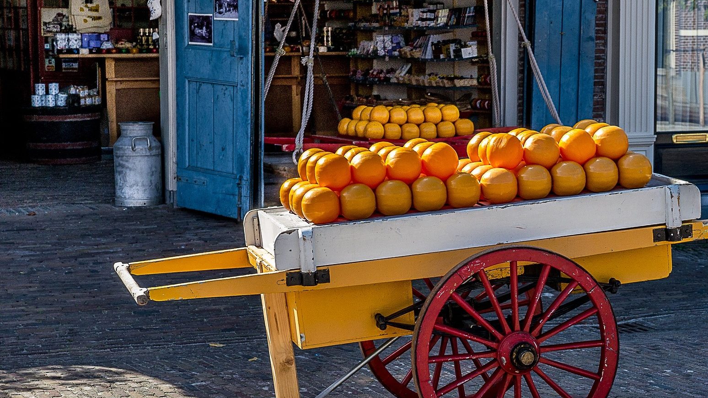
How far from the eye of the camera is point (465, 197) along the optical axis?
3.92 metres

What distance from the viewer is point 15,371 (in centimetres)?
524

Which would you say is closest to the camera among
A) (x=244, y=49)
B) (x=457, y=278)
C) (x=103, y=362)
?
(x=457, y=278)

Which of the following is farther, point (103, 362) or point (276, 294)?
point (103, 362)

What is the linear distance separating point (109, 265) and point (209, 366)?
2.64 metres

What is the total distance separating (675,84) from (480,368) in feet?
22.8

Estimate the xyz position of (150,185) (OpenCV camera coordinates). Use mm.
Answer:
(-2023, -137, 10019)

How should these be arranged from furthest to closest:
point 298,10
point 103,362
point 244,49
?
point 298,10 > point 244,49 > point 103,362

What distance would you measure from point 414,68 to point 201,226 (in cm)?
367

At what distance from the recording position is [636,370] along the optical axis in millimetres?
5098

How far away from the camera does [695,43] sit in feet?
32.0

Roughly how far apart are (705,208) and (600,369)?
605 cm

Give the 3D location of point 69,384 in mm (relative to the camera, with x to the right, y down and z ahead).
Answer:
(-1413, 920, 5016)

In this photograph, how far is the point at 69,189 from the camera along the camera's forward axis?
11065 mm

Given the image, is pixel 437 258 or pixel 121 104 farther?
pixel 121 104

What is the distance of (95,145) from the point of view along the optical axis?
13190 millimetres

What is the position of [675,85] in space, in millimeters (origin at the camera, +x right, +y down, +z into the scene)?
(3197, -1127, 9822)

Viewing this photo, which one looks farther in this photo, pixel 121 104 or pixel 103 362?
pixel 121 104

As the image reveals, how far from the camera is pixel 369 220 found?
3737 mm

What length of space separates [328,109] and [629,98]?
486cm

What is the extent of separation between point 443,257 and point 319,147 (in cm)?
346

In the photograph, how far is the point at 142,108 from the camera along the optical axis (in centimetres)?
1315

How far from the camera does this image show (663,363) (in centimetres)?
521
